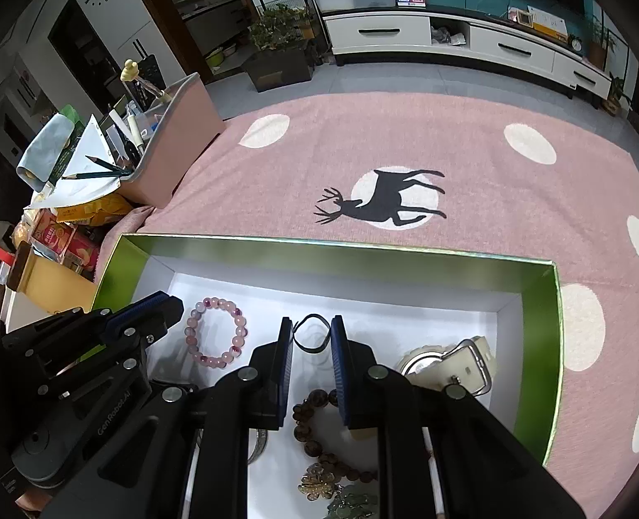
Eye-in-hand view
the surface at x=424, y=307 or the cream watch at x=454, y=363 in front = cream watch at x=454, y=363
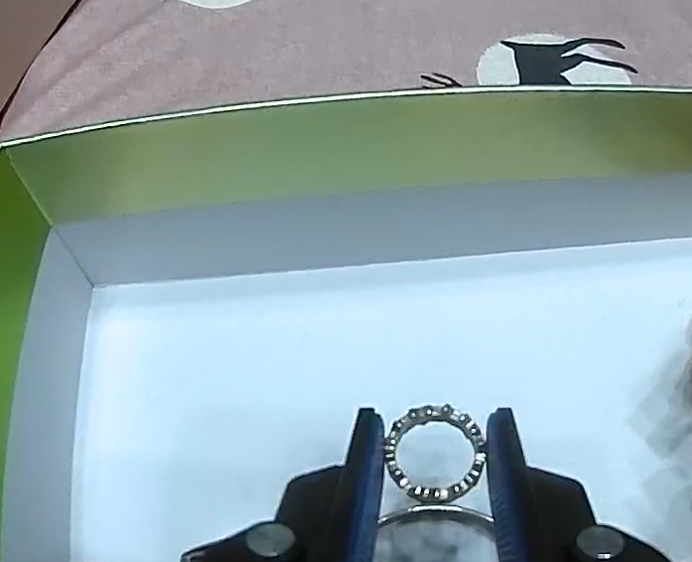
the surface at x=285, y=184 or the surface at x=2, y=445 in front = surface at x=2, y=445
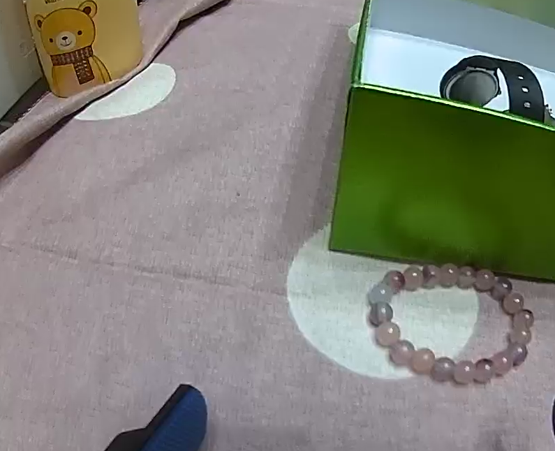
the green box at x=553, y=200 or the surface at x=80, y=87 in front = green box at x=553, y=200
